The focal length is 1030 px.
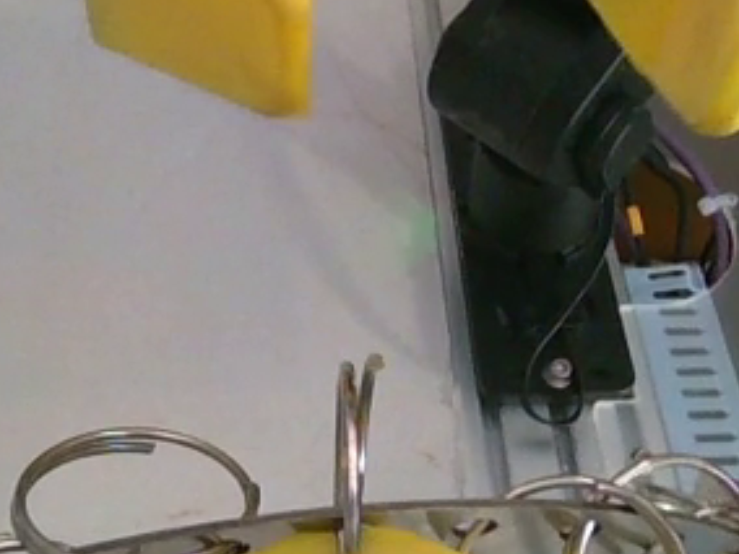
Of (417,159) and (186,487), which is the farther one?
(417,159)

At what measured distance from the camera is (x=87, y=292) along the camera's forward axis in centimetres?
48.6

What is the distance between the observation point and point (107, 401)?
0.454 meters

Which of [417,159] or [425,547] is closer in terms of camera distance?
[425,547]

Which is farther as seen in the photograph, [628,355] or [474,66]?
[628,355]

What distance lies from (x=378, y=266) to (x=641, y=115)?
0.154 m

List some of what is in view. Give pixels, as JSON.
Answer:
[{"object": "small steel split ring", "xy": [352, 456]}]

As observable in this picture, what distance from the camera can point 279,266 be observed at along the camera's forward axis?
0.500 meters

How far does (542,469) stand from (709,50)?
0.367 m

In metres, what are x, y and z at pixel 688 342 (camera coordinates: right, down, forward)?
(0.148, 0.030, 0.483)

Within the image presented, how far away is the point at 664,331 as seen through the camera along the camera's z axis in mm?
487

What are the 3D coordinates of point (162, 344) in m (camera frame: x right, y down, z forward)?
(-0.095, 0.031, 0.472)

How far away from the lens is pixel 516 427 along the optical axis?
455mm

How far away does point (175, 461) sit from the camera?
0.438 meters

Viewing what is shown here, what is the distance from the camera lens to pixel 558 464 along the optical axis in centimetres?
44.6

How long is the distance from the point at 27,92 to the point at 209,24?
51.1 cm

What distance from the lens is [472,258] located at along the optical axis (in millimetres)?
488

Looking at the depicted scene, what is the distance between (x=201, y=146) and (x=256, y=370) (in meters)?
0.141
